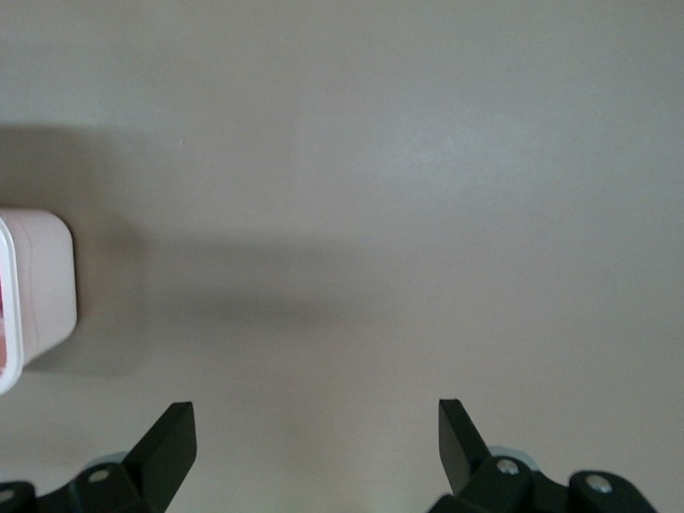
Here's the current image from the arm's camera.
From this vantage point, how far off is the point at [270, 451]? 0.63 metres
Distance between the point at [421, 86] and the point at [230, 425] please 0.56 metres
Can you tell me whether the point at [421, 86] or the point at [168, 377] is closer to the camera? the point at [421, 86]
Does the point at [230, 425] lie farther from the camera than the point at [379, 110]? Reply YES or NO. YES
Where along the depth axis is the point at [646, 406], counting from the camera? 0.58 metres
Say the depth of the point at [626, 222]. 0.54 metres
